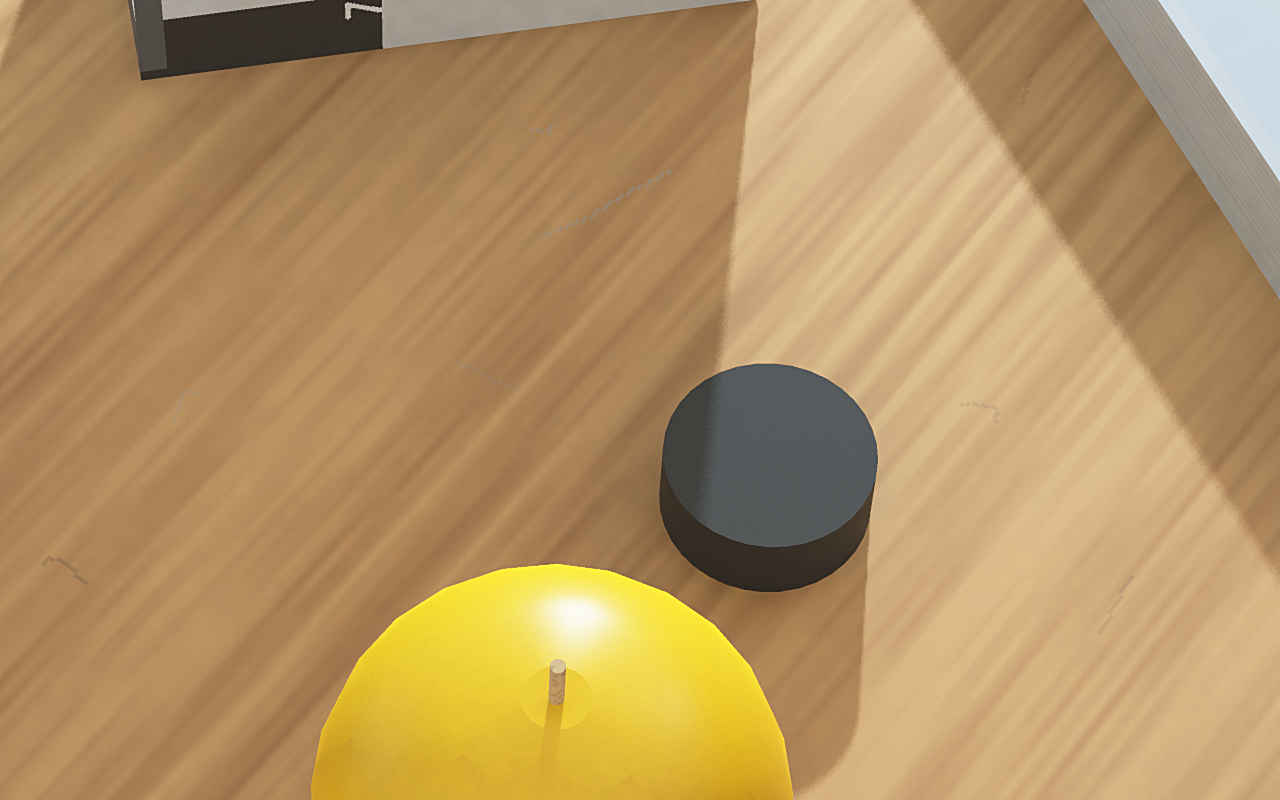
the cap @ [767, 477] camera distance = 31.2 inches.
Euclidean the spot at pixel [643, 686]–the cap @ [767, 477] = 3.6 inches.
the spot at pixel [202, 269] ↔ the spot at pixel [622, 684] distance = 6.3 inches.
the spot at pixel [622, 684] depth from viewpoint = 27.8 inches.
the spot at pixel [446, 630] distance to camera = 28.2 inches.
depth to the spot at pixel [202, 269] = 32.6 inches.
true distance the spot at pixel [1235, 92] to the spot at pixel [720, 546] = 5.1 inches.
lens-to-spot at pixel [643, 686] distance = 27.9 inches.
